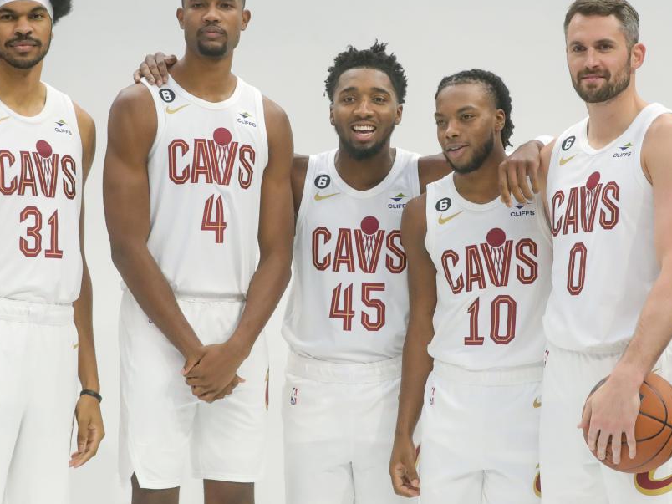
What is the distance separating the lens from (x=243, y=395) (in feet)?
10.9

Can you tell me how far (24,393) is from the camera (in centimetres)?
304

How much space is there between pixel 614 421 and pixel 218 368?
117cm

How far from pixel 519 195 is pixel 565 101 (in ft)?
5.52

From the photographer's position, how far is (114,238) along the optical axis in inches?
129

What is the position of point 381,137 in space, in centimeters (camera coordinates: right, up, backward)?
(15, 37, -347)

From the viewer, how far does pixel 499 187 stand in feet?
10.8

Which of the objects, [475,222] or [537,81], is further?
[537,81]

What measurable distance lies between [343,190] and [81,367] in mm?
1014

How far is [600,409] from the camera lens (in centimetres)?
268

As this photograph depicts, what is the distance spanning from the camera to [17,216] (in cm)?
308

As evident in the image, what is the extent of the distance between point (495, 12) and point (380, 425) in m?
2.10

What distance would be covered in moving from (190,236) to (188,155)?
0.81 ft

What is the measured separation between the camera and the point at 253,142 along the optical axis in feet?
11.1

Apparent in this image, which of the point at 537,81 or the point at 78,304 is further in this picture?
the point at 537,81

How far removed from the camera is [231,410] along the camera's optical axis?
130 inches

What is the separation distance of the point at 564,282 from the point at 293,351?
3.25 feet

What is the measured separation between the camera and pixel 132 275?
322cm

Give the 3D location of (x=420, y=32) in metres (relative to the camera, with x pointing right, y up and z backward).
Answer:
(0.37, 0.96, -4.64)

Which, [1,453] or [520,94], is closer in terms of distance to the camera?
[1,453]

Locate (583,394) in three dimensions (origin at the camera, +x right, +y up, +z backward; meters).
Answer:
(0.67, -0.39, -2.89)
